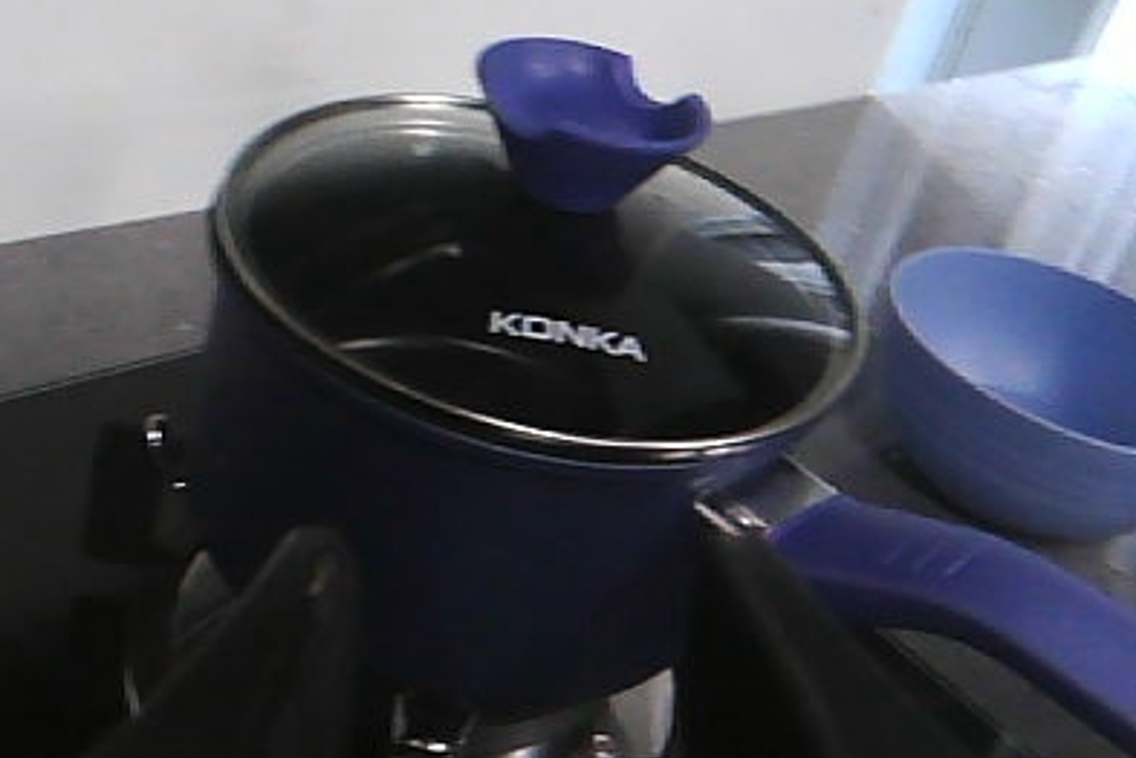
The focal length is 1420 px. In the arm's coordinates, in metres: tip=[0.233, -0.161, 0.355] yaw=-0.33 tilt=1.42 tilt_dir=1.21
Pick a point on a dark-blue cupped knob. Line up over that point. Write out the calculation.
Dark-blue cupped knob: pixel (579, 128)
Going straight down, the gripper lands: below the picture
Gap right in the picture ≈ 0.025 m
Gap up in the picture ≈ 0.221 m
Picture right, in the arm's axes = (cos(yaw), sin(yaw)) = (cos(-0.33), sin(-0.33)) = (0.946, -0.324)
Picture up, in the arm's axes = (-sin(yaw), cos(yaw)) = (0.324, 0.946)
Move = gap right × picture right + gap up × picture up = 0.025 × (0.946, -0.324) + 0.221 × (0.324, 0.946) = (0.095, 0.201) m
Goal = tip + move = (0.233, -0.161) + (0.095, 0.201) = (0.328, 0.040) m
Distance to move = √(0.095² + 0.201²) = 0.222 m
Lined up to begin with (within 0.02 m)? 0.222 ≥ 0.02, so no
